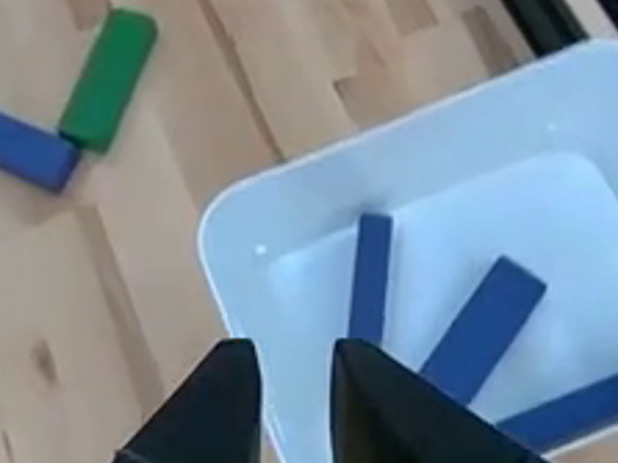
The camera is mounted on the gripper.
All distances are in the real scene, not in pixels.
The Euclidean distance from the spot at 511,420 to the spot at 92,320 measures 7.5 inches.
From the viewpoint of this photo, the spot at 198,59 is 18.3 inches away.
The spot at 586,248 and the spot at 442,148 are 3.3 inches apart.
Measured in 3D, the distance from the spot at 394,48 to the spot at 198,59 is 4.0 inches.
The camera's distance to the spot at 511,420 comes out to 14.6 inches.
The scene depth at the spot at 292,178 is 14.2 inches.
